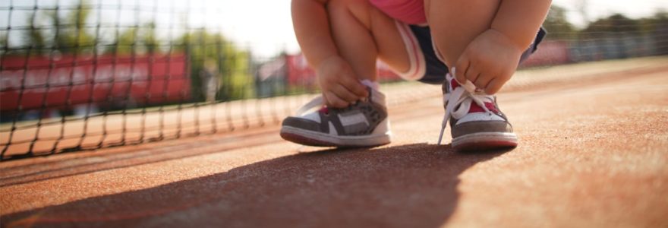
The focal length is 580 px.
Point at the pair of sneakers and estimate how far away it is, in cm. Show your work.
Pixel: (374, 121)
Edge pixels: (283, 124), (506, 119)
Size in pixels = sqrt((506 - 283)^2 + (124 - 119)^2) = 223 px
Physical size ≈ 30.3 cm
Distance from the camera = focal length * physical size / size in pixels = 580 * 30.3 / 223 = 78.8 cm
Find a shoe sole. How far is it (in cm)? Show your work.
Pixel: (331, 138)
Edge pixels: (281, 135), (389, 143)
Size in pixels = sqrt((389 - 281)^2 + (143 - 135)^2) = 108 px
Physical size ≈ 14.9 cm
Distance from the camera = focal length * physical size / size in pixels = 580 * 14.9 / 108 = 80.0 cm
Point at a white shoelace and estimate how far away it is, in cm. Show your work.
Pixel: (462, 102)
Edge pixels: (439, 134), (483, 91)
Size in pixels = sqrt((483 - 439)^2 + (134 - 91)^2) = 62 px
Physical size ≈ 7.7 cm
Distance from the camera = focal length * physical size / size in pixels = 580 * 7.7 / 62 = 72.0 cm
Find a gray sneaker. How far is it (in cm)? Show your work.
Pixel: (340, 124)
Edge pixels: (281, 129), (388, 119)
Size in pixels = sqrt((388 - 281)^2 + (129 - 119)^2) = 107 px
Physical size ≈ 15.1 cm
Distance from the camera = focal length * physical size / size in pixels = 580 * 15.1 / 107 = 81.9 cm
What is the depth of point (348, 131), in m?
0.809
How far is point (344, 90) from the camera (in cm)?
79.6
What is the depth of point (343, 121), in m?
0.809
